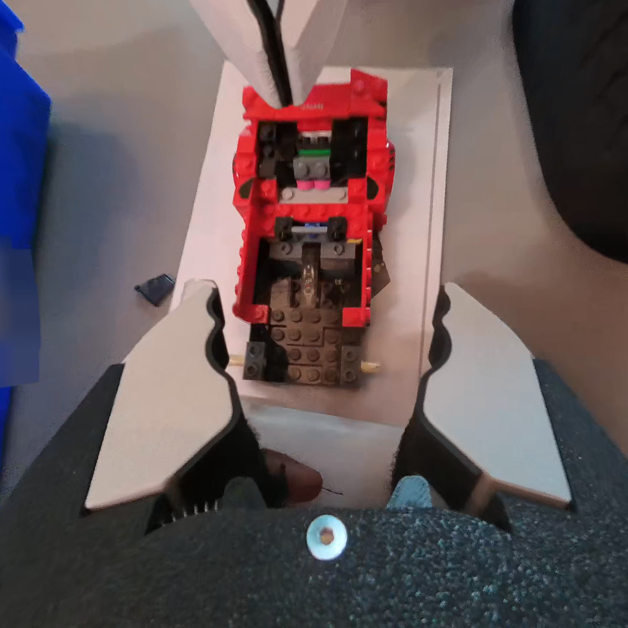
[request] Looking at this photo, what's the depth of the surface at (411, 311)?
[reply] 15.1 cm.
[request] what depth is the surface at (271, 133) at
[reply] 14.8 cm.
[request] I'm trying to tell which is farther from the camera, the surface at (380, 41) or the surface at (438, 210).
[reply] The surface at (380, 41).
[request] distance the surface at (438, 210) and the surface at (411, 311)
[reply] 5.2 cm.
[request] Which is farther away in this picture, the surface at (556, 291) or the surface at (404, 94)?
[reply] The surface at (404, 94).
